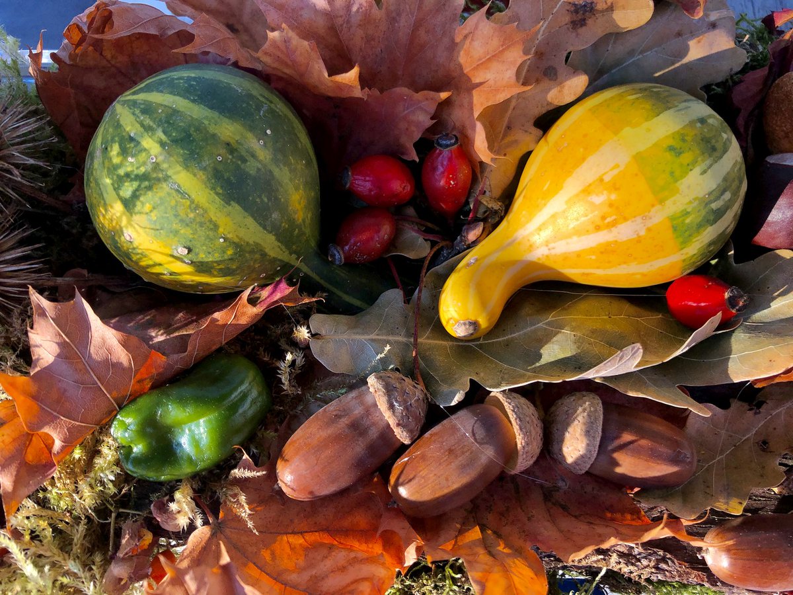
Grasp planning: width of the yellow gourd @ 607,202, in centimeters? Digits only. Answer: 4.5
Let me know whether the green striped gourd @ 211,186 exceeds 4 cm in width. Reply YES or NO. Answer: YES
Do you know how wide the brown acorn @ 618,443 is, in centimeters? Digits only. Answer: 1.9
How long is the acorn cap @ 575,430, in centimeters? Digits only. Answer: 2.0
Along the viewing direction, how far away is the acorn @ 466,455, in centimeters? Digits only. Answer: 18.4
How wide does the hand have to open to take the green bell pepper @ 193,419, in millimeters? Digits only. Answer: 22
